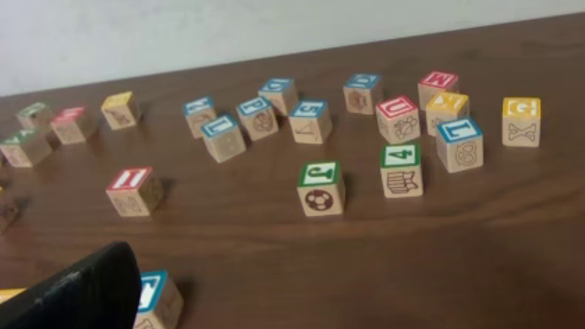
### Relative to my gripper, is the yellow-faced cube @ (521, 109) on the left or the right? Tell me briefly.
Confirmed: right.

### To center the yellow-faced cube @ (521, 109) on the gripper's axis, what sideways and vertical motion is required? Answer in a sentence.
Go 13.7 cm to the right and 8.4 cm down.

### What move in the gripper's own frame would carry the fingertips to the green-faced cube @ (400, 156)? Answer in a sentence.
In the end effector's own frame, reaching the green-faced cube @ (400, 156) takes a move of 3.1 cm to the right, 10.4 cm down and 23.2 cm forward.

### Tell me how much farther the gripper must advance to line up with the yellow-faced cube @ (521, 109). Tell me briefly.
About 27.8 cm along the axis.

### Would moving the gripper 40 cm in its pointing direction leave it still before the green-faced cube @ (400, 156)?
No.

